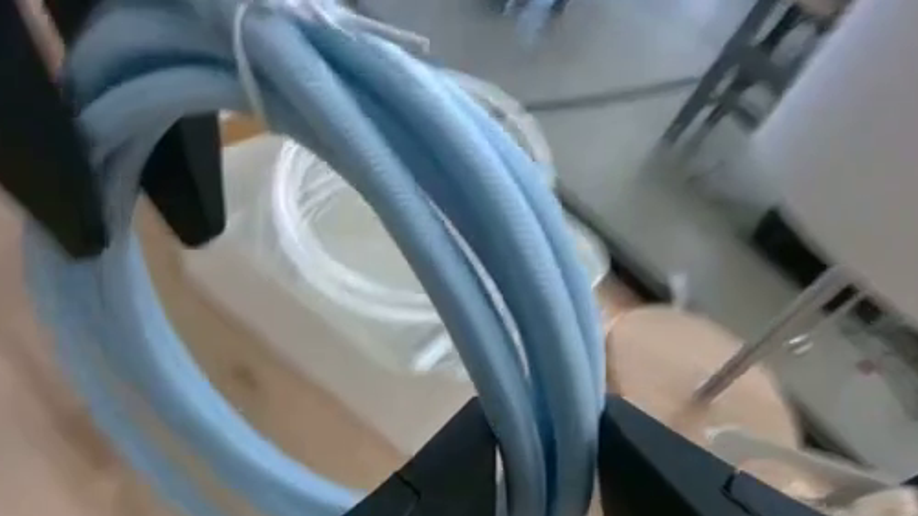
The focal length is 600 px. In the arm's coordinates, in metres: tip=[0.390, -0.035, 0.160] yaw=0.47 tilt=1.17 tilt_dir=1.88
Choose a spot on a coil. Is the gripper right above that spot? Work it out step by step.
Coil: pixel (538, 415)
Spot straight below the gripper: (559, 431)
Error right in the image ≈ -0.010 m
Error up in the image ≈ -0.007 m (measured parallel to the ground, though from here the point appears above the landing spot)
Image right, in the arm's axes = (cos(yaw), sin(yaw)) = (cos(0.47), sin(0.47)) = (0.892, 0.453)
Image up, in the arm's axes = (-sin(yaw), cos(yaw)) = (-0.453, 0.892)
Move = error right × image right + error up × image up = -0.010 × (0.892, 0.453) + (-0.007) × (-0.453, 0.892) = (-0.006, -0.011) m
Target = tip + move = (0.390, -0.035) + (-0.006, -0.011) = (0.384, -0.046) m
Length of the move = √((-0.006)² + (-0.011)²) = 0.013 m
Lined up (within 0.02 m)? 0.013 < 0.02, so yes
